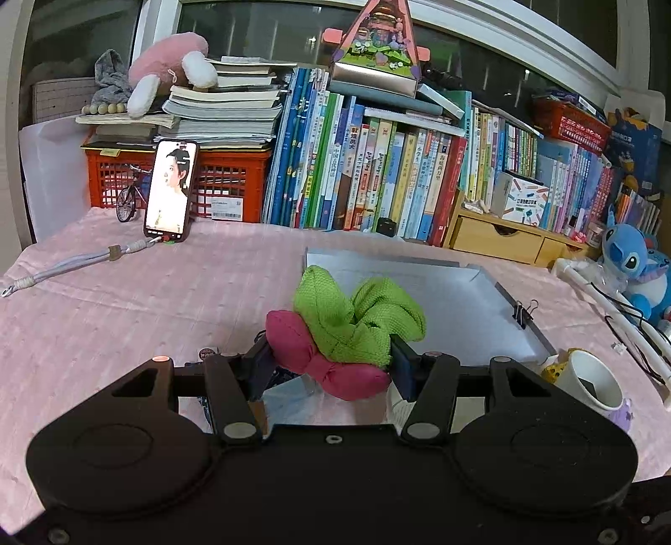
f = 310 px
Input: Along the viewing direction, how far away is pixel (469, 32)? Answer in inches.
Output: 21.5
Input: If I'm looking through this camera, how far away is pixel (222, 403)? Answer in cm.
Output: 6.9
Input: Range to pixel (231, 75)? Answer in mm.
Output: 447
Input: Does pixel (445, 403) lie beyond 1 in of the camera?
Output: Yes.
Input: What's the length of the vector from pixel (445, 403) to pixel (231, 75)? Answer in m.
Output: 0.560
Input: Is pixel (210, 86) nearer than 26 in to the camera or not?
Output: Yes.
